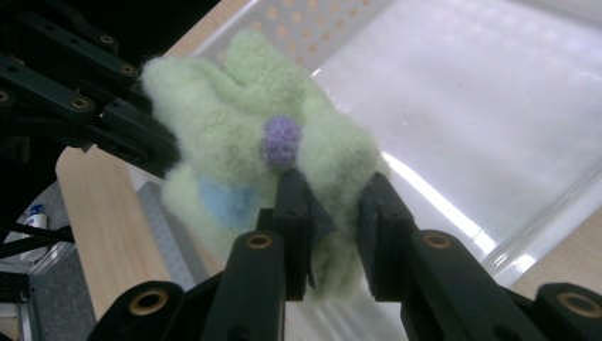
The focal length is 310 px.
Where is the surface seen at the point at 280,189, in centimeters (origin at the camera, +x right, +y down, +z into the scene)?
(-0.5, 0.5, 8.3)

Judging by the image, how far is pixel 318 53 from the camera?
26.2 centimetres

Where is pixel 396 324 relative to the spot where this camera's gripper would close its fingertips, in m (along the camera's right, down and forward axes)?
(0.045, 0.079, 0.058)

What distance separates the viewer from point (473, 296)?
5.2cm

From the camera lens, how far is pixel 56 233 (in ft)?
4.112

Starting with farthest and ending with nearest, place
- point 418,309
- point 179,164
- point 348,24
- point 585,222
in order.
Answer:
point 348,24 > point 585,222 > point 179,164 > point 418,309

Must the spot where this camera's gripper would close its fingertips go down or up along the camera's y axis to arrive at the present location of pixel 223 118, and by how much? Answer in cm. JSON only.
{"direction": "up", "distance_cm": 2.2}

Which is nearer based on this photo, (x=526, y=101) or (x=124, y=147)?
(x=124, y=147)

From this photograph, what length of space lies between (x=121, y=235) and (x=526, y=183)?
1.032ft

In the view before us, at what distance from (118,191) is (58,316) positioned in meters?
1.263

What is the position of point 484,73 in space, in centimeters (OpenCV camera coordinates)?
(12.7, -6.7, 21.1)

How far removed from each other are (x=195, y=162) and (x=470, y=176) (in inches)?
6.50

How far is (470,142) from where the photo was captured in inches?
7.71

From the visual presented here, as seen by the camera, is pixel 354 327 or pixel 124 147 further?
pixel 354 327

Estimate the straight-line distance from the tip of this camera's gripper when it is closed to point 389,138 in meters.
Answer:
0.123

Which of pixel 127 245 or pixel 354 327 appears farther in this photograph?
pixel 127 245

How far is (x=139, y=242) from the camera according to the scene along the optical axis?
0.879 ft

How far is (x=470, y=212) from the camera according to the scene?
0.180 metres

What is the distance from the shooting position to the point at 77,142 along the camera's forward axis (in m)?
0.128

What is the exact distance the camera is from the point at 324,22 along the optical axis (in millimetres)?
248

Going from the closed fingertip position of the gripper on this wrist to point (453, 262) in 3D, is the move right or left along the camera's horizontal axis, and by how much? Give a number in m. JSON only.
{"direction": "right", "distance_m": 0.022}

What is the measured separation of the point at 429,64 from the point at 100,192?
1.085 ft

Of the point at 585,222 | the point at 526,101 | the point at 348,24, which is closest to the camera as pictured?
the point at 585,222

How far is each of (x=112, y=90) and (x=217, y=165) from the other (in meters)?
0.101

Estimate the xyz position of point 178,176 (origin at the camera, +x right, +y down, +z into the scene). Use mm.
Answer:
(-44, 2, 111)

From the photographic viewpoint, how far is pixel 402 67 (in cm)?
23.8

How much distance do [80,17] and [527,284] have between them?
10.28 inches
